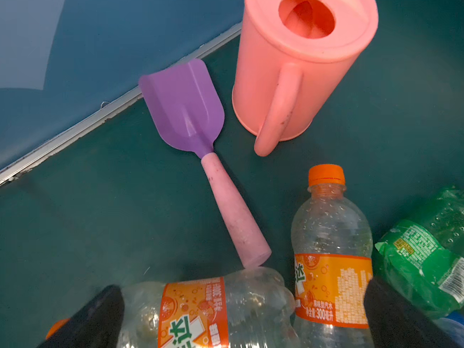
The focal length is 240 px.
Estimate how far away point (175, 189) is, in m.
0.23
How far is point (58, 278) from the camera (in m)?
0.20
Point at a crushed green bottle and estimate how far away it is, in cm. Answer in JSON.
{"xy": [435, 255], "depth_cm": 20.0}
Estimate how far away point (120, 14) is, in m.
0.22
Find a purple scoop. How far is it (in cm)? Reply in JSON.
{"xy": [179, 92], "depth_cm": 24.9}
